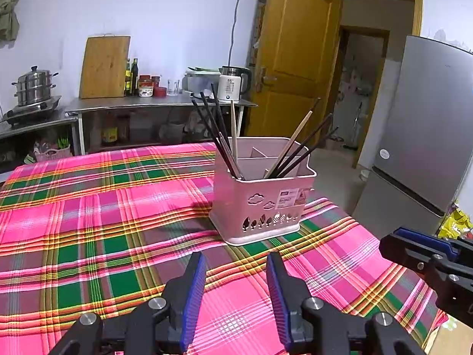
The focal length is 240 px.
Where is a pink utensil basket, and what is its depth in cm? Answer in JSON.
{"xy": [254, 208], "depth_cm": 34.0}
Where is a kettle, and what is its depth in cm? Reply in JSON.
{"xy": [231, 79], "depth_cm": 132.3}
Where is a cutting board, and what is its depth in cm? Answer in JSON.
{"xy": [106, 54], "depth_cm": 115.8}
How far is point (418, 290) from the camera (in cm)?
30.4
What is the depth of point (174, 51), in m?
1.437
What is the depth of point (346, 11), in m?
2.317
